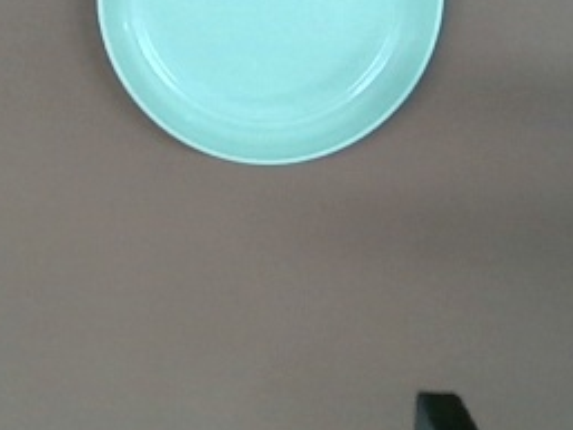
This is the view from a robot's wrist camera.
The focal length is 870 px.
Point column 335, row 386 is at a depth of 614 millimeters.
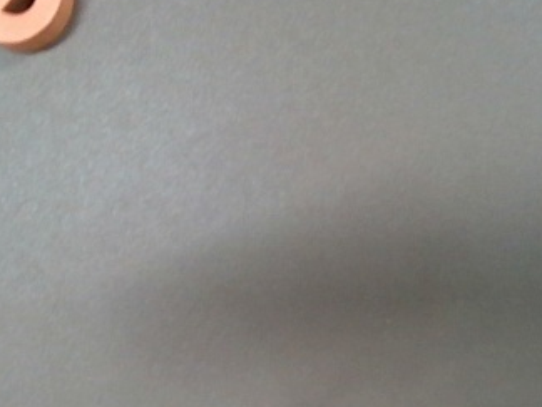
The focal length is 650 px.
Point column 10, row 320 is at a depth of 152 millimeters.
